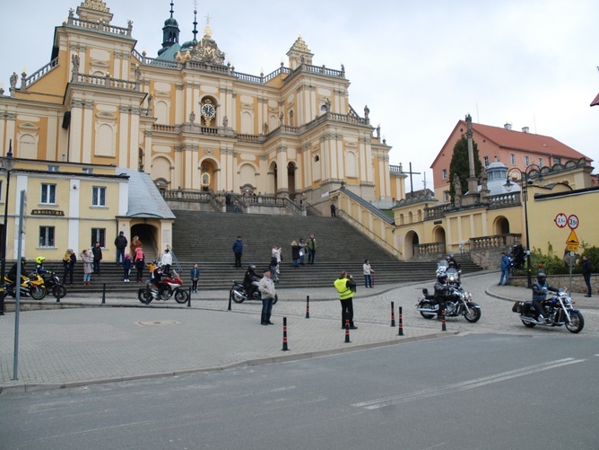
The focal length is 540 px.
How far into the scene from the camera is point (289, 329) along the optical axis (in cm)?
1427

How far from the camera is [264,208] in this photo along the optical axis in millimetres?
45975

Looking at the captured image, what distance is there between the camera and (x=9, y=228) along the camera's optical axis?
86.1ft

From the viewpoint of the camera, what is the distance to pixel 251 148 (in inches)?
2369

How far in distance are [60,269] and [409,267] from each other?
18915 mm

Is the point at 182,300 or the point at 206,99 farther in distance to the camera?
the point at 206,99

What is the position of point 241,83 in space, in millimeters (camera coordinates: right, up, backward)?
(-6733, 16513, -62805)

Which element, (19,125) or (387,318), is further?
(19,125)

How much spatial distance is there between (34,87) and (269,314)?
138 feet

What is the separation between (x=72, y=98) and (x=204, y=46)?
24.8 metres

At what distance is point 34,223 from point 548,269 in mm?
24502

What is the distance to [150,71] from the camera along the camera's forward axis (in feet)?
188

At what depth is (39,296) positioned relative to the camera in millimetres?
18999

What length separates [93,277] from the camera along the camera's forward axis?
23875mm

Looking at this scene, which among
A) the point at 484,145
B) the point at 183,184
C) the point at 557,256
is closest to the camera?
the point at 557,256

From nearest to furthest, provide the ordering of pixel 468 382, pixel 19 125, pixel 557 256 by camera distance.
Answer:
pixel 468 382, pixel 557 256, pixel 19 125

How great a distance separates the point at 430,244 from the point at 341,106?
29.2 m

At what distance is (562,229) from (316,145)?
3326cm

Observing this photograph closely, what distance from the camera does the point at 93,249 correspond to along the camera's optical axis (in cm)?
2395

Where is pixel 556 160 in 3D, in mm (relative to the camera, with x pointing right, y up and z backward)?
(36057, 9059, -74727)

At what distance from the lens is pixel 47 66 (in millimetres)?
48212

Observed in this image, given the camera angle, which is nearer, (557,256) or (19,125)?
(557,256)

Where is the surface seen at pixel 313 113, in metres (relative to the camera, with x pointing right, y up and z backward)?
(1.55, 12.37, -59.79)
